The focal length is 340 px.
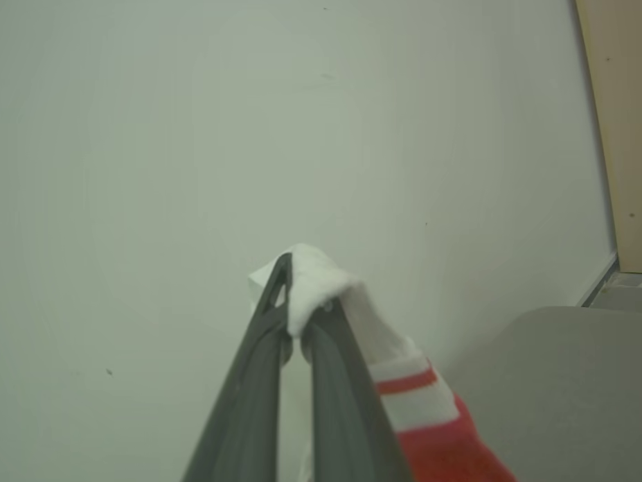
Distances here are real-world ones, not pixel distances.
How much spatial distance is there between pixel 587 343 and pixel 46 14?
35.20 inches

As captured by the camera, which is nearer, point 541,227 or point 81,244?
point 81,244

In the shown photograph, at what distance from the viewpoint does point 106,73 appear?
1.196ft

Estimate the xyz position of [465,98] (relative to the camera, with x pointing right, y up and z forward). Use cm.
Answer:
(29.2, 28.7, 69.3)

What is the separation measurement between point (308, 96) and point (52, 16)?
33.4 centimetres

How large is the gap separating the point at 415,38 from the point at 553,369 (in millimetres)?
613

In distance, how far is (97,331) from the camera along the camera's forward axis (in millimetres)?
355

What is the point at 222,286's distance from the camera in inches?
16.86

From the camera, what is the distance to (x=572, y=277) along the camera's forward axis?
86.2 cm

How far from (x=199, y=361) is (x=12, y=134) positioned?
33.1 centimetres

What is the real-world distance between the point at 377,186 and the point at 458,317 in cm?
29.3

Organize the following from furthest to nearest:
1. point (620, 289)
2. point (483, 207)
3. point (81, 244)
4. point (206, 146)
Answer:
point (620, 289), point (483, 207), point (206, 146), point (81, 244)

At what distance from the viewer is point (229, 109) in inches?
17.36

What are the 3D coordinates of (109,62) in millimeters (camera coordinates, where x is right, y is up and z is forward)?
(-250, 213, 366)

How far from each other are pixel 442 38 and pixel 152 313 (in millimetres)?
715

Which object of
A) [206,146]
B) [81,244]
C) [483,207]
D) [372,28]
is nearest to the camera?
[81,244]

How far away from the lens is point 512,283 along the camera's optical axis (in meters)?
0.739

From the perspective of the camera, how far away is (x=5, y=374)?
1.016ft

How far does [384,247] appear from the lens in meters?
0.569

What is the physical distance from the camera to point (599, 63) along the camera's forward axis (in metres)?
0.961

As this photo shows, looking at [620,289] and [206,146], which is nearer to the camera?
[206,146]

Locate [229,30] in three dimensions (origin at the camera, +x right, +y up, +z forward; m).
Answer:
(-0.126, 0.291, 0.443)

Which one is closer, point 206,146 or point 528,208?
point 206,146
